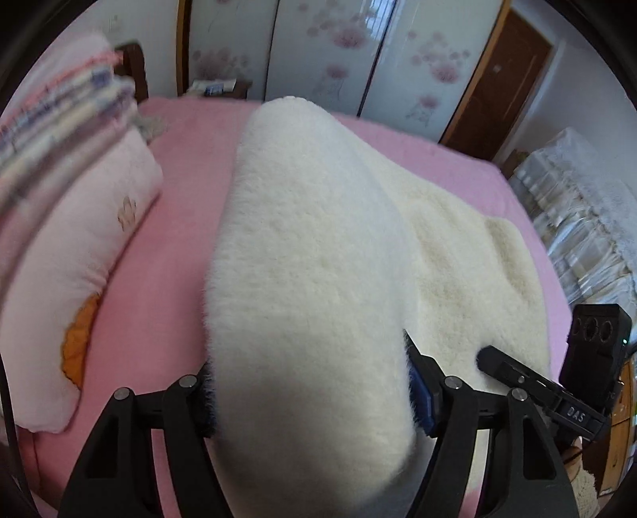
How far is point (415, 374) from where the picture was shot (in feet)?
0.268

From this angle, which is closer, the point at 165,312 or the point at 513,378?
the point at 513,378

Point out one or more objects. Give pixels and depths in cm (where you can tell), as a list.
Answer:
- pink bed [179,199]: 53.3 cm
- thick cream-white fleece garment [311,279]
- pink pillow [80,279]

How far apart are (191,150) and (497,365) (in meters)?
0.890

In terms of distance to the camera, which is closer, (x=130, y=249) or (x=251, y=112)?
(x=130, y=249)

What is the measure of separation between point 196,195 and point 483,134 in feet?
9.497

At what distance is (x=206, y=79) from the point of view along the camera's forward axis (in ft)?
4.131

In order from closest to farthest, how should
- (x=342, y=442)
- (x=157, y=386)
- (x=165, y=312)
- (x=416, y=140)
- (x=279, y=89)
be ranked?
(x=342, y=442) < (x=157, y=386) < (x=165, y=312) < (x=416, y=140) < (x=279, y=89)

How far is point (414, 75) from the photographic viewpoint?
3.884 ft

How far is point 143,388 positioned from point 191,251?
289 mm

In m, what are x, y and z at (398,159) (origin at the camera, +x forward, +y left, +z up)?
(0.842, -0.315, 0.428)

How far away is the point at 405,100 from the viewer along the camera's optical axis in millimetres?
1367

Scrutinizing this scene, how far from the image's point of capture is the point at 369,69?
1207 millimetres

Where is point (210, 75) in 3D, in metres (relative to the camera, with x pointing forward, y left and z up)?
(1.230, 0.777, 1.417)

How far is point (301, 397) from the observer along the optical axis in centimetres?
6.5

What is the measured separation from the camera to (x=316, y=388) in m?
0.066

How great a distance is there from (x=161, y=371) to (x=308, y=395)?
1.282 feet

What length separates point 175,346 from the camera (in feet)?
1.163
